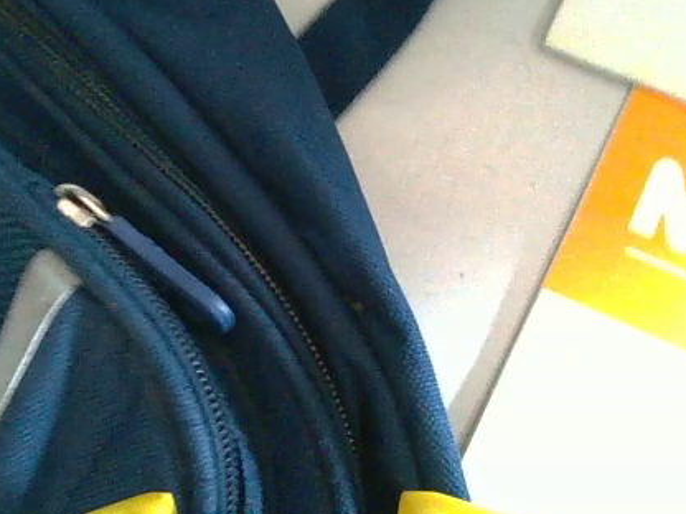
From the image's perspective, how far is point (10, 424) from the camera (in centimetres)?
10.8

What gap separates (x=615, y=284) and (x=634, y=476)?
49 millimetres

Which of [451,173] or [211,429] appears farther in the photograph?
[451,173]

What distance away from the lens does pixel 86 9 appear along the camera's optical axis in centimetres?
13.4

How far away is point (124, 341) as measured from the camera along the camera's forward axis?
110mm

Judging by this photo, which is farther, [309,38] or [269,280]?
[309,38]

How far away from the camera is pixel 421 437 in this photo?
0.13 meters

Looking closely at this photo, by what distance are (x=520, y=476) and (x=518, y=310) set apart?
0.04 m

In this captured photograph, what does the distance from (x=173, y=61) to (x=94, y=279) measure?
5.3 cm

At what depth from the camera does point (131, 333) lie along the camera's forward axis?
4.31 inches

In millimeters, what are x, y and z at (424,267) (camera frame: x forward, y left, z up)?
(174, -21, -3)

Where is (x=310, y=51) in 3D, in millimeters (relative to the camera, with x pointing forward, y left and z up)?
(177, 9, 55)

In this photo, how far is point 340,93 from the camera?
17.6 cm

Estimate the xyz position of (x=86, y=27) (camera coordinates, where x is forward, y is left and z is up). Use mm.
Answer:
(133, 54, 48)

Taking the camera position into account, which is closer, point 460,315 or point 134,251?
point 134,251

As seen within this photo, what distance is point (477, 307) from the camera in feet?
0.57

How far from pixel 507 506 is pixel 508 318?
0.05 m

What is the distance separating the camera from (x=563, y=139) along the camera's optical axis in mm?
175

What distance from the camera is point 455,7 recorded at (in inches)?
7.02

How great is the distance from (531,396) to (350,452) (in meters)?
0.06
